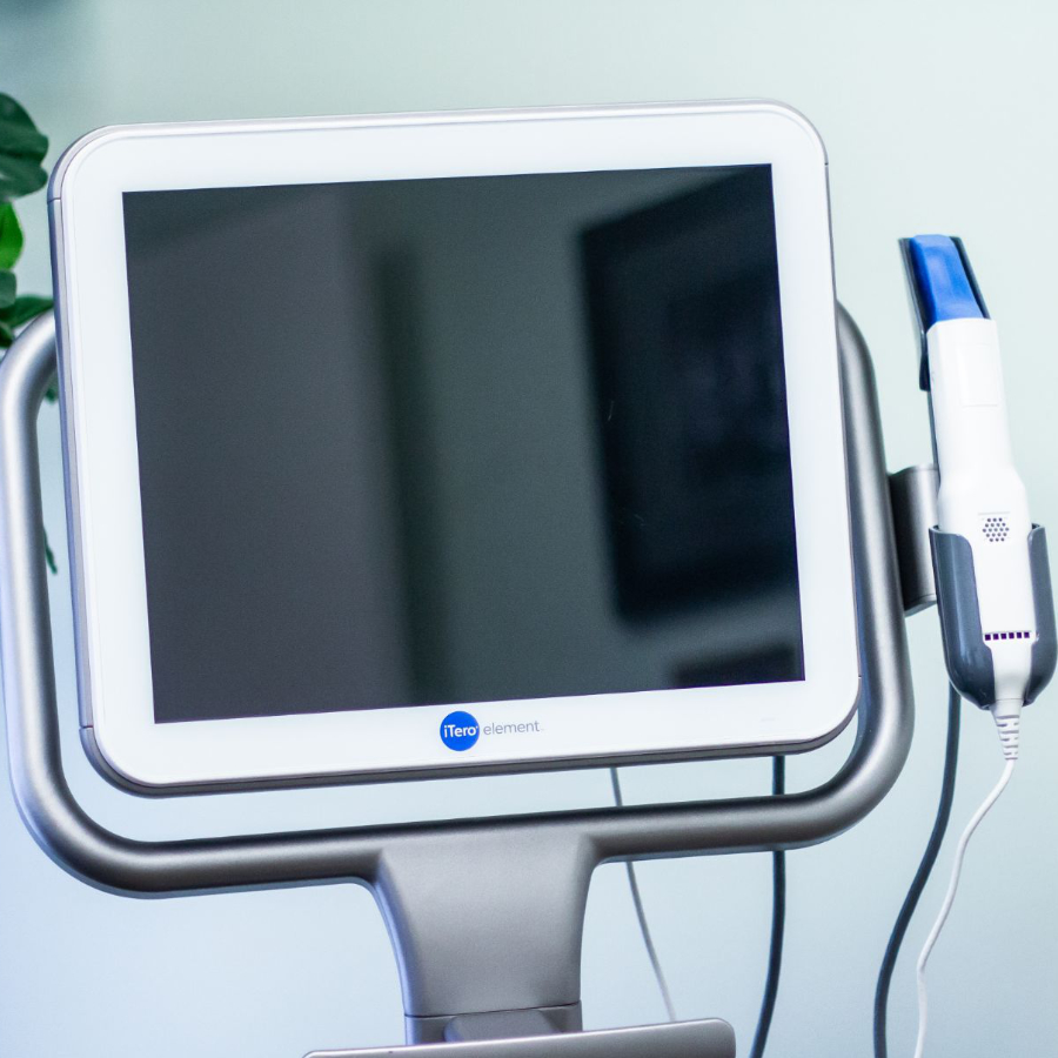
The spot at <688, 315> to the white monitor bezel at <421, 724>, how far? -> About 286 millimeters
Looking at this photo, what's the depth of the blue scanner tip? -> About 1017 millimeters
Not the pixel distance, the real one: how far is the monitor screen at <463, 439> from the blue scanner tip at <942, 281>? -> About 312 millimeters
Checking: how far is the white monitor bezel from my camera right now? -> About 948 millimeters
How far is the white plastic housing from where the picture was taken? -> About 974 millimeters
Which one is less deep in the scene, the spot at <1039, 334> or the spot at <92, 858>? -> The spot at <92, 858>
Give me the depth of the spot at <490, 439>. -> About 965 millimeters
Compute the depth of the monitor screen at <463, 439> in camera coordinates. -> About 964 millimeters
